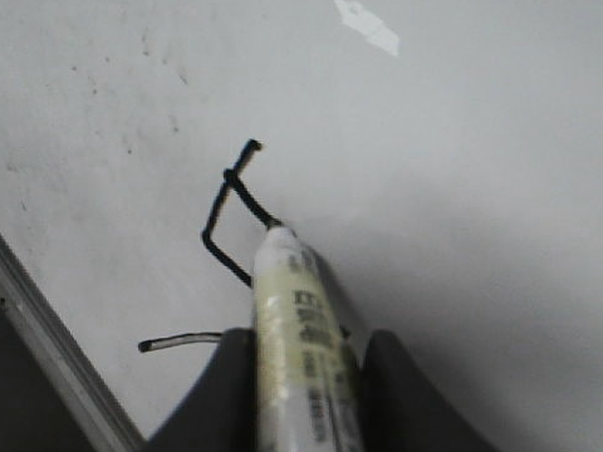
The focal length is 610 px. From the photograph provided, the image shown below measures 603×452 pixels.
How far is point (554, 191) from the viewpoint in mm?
126

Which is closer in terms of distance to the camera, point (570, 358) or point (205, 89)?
point (570, 358)

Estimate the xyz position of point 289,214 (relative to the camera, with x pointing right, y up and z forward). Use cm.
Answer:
(-0.3, 0.3, 16.9)

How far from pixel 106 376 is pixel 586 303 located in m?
0.17

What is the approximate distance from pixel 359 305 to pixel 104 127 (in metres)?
0.11

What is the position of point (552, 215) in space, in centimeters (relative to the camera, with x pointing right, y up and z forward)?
(5.2, 0.2, 12.7)

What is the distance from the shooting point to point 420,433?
3.05 inches

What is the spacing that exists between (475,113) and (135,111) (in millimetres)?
115

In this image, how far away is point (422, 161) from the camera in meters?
0.14

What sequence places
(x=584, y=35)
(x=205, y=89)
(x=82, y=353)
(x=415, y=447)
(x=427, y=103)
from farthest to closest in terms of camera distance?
(x=82, y=353), (x=205, y=89), (x=427, y=103), (x=584, y=35), (x=415, y=447)

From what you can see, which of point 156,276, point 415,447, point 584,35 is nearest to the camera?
point 415,447

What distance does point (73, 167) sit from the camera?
0.22m

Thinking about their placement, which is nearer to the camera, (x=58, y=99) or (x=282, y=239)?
(x=282, y=239)

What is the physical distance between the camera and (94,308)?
0.23m

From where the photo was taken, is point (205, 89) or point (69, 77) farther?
point (69, 77)

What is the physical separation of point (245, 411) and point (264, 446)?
0.036 ft

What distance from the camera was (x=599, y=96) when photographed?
0.390 feet

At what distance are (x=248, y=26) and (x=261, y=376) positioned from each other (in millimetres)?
107

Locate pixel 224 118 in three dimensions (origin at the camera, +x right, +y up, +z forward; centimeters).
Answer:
(-2.2, 3.1, 17.9)

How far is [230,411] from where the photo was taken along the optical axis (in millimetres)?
84

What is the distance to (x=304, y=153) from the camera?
0.16m

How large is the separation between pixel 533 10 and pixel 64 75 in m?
0.16

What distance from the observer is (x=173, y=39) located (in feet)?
0.61
